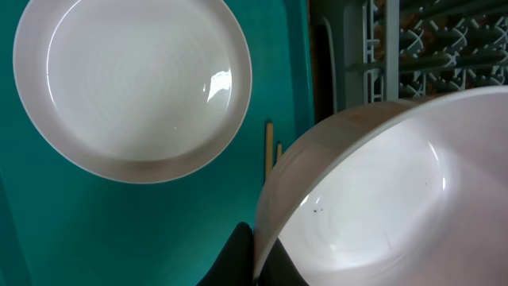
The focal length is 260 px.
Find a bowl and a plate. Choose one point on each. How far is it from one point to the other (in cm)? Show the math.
Bowl: pixel (381, 198), depth ≈ 11.4 cm
Plate: pixel (130, 79), depth ≈ 22.8 cm
Difference in the image plane ≈ 18.5 cm
Depth difference = 22.8 - 11.4 = 11.4 cm
Straight-line distance = sqrt(difference in the image plane^2 + depth difference^2) = sqrt(18.5^2 + 11.4^2) = 21.7 cm
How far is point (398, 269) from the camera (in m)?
0.129
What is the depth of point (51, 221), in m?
0.238
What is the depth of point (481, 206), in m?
0.113
